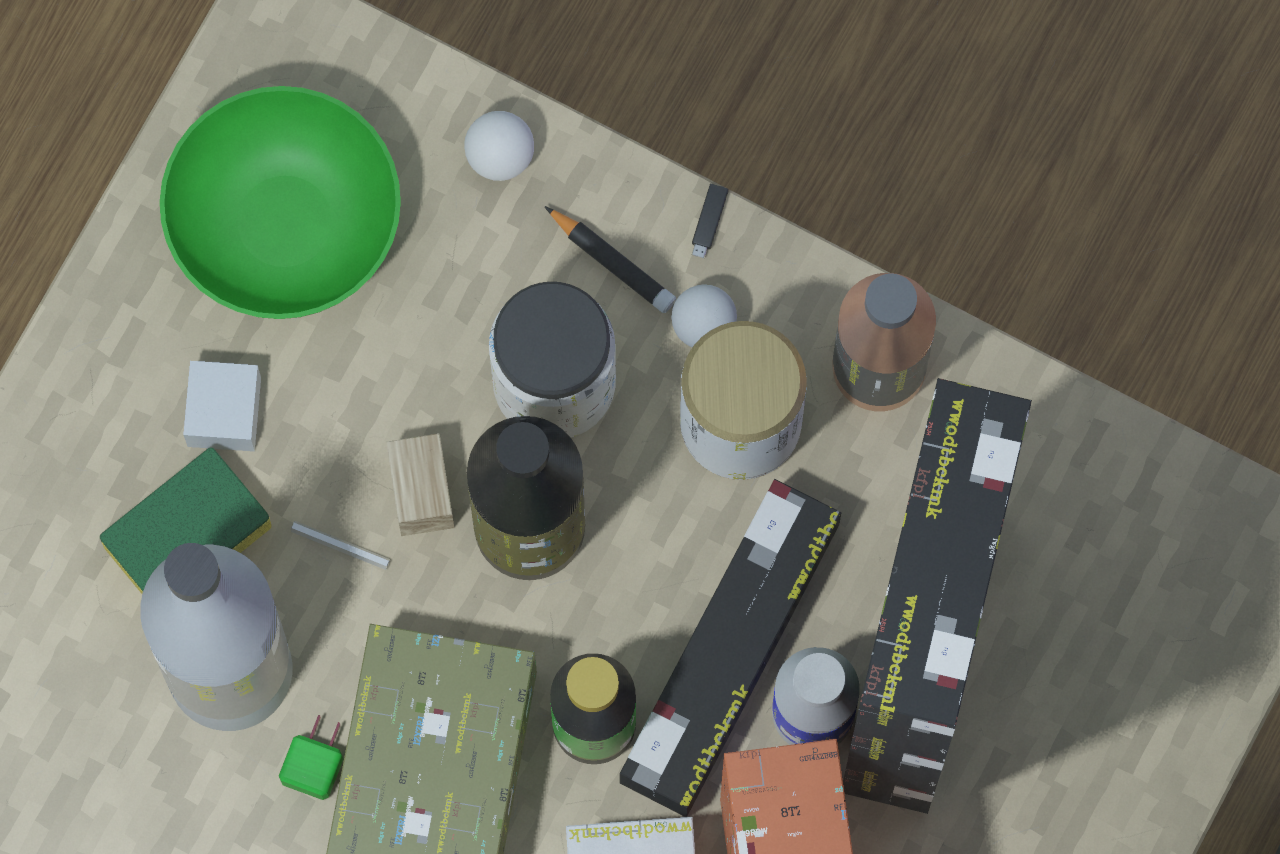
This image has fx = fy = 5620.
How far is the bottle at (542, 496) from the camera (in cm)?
328.2
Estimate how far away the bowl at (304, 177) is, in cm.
341.5
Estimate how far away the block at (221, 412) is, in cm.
337.2
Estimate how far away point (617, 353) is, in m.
3.436
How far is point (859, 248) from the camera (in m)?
4.356
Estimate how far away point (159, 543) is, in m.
3.377
